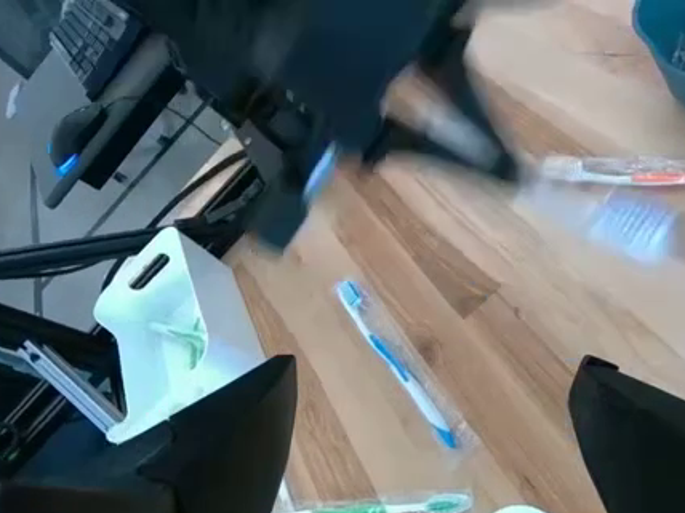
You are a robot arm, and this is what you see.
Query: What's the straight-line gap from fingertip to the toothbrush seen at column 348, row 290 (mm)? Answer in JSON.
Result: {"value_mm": 373}
